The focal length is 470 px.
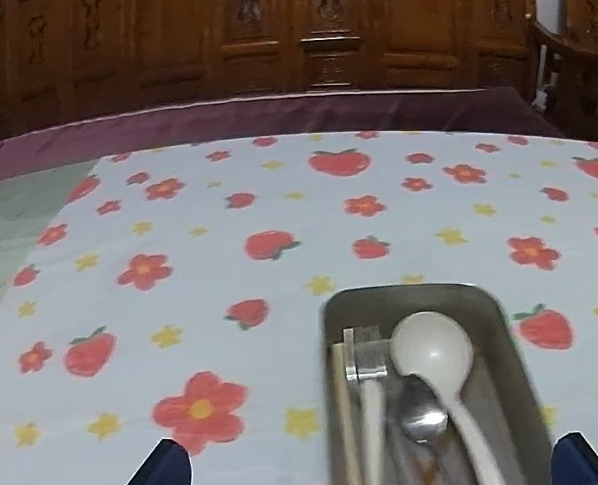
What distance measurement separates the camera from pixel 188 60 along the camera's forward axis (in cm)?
125.8

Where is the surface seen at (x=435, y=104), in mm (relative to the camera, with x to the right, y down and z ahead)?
(335, -363, 1117)

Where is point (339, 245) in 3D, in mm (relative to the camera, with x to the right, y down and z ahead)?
(39, 3, 451)

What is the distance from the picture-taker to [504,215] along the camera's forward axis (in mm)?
482

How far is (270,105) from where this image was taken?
3.767 ft

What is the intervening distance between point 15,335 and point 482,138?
666mm

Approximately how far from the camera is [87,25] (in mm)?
1227

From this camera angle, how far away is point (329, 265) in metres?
0.427

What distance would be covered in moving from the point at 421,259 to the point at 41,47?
143.7 cm

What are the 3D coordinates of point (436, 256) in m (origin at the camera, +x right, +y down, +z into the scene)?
(0.130, 0.012, 0.427)

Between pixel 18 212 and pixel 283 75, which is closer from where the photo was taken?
pixel 18 212

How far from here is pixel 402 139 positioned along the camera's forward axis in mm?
661

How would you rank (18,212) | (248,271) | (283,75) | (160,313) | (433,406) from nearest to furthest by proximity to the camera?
1. (433,406)
2. (160,313)
3. (248,271)
4. (18,212)
5. (283,75)

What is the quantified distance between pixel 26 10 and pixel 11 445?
1477mm

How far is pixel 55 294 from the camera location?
1.427ft

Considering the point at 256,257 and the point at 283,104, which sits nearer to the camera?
the point at 256,257

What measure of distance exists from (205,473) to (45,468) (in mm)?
128

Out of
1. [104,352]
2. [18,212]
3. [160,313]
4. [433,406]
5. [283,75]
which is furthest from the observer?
[283,75]

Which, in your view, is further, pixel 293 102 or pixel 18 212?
pixel 293 102

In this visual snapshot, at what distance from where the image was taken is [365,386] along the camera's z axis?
0.286 m

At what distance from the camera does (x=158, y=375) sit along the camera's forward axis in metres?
0.338

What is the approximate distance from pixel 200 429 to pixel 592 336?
32.0cm

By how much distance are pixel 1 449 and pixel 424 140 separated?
636 millimetres
